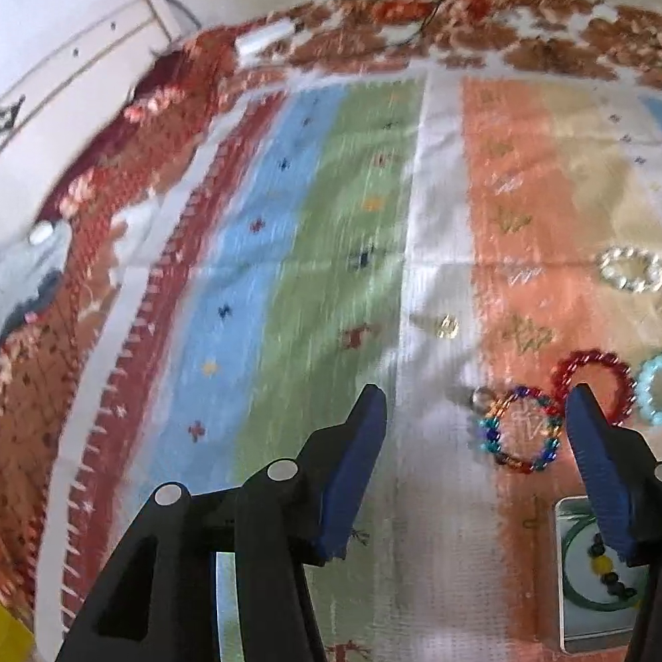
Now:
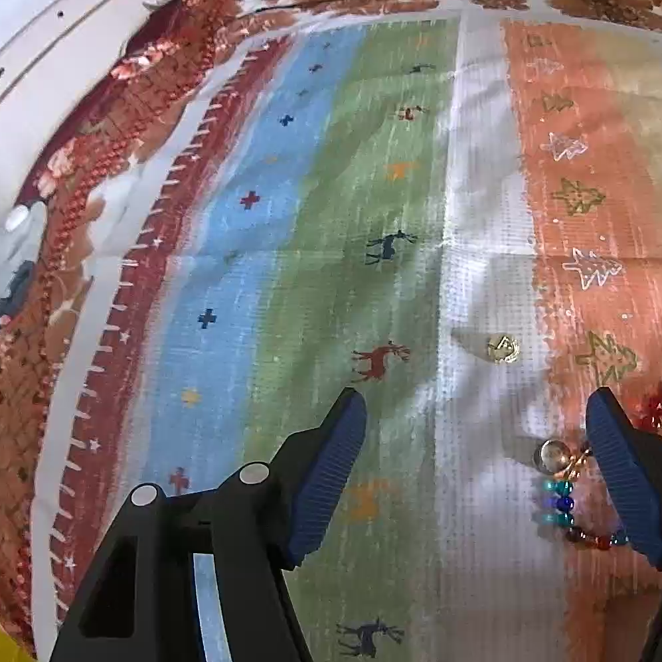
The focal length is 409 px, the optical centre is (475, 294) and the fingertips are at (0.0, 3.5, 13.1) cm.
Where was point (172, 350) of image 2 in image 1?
[194, 336]
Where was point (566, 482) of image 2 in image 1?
[493, 419]
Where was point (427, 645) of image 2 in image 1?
[387, 546]
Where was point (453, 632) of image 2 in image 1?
[408, 537]
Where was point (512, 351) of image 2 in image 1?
[454, 329]
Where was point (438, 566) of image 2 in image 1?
[395, 481]
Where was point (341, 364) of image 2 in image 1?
[328, 339]
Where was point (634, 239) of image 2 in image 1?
[554, 249]
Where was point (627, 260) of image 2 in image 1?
[547, 264]
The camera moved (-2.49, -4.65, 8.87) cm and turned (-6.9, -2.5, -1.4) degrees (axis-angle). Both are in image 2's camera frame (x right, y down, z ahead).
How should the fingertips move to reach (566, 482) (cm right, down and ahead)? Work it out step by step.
Same point in image 1: (493, 419)
Lens distortion: too large to triangulate
Depth ≈ 20.2 cm
Right of the camera ≈ 4.9 cm
Down from the camera ≈ 10.2 cm
From the fingertips = (right, down, depth) - fingertips = (4.9, 10.2, 20.2) - (0.0, 3.5, 13.1) = (4.9, 6.7, 7.1) cm
Between the fingers? no
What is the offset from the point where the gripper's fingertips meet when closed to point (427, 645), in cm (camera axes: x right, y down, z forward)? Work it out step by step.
Same point in image 1: (387, 546)
Lens distortion: too large to triangulate
Depth ≈ 14.9 cm
Right of the camera ≈ -2.4 cm
Down from the camera ≈ 17.7 cm
From the fingertips = (right, down, depth) - fingertips = (-2.4, 17.7, 14.9) - (0.0, 3.5, 13.1) = (-2.4, 14.2, 1.8) cm
Between the fingers? no
